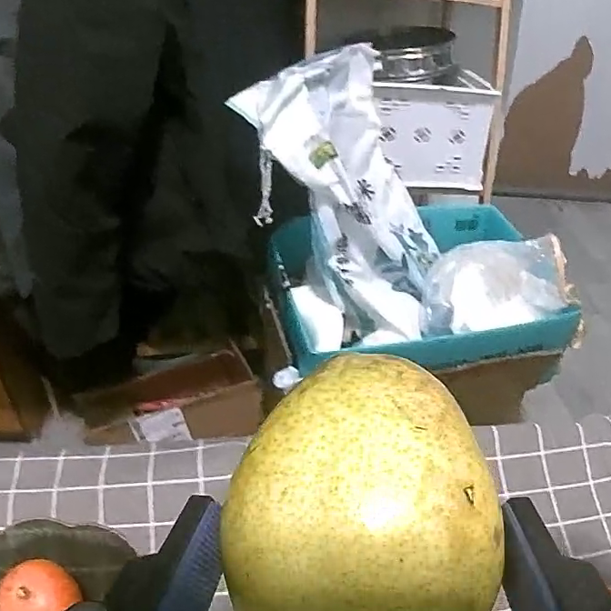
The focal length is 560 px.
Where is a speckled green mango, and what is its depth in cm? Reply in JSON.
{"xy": [361, 512], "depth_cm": 8.8}
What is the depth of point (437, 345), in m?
0.605
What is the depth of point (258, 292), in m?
0.712
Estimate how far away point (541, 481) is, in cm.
44.4
